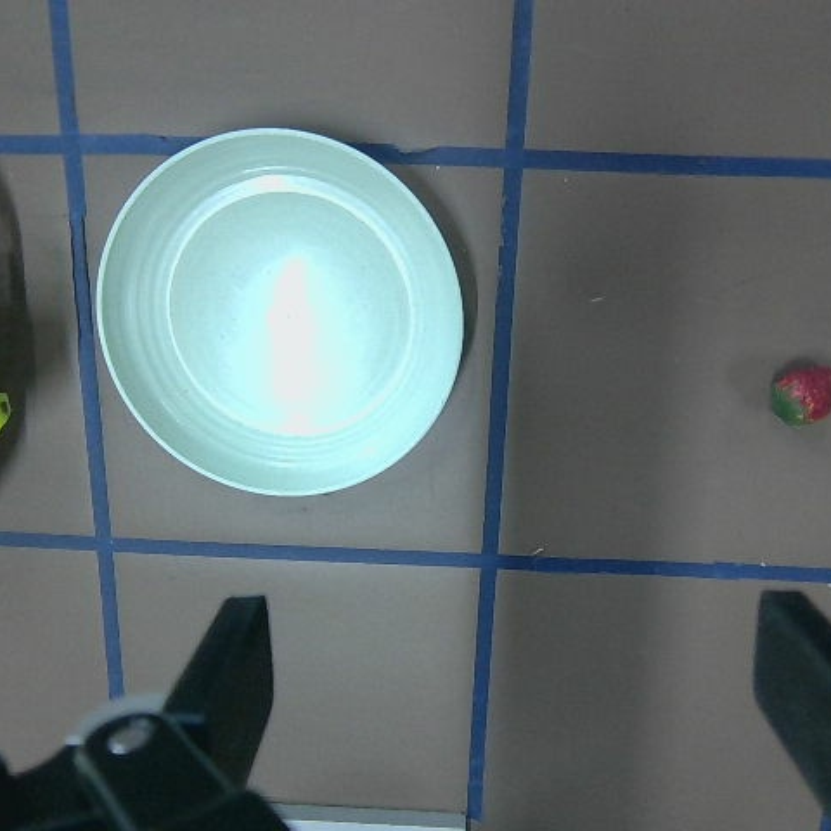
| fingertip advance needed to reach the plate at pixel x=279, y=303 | 301 millimetres. |
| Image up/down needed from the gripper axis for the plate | Up. |
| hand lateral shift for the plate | 115 millimetres to the left. |
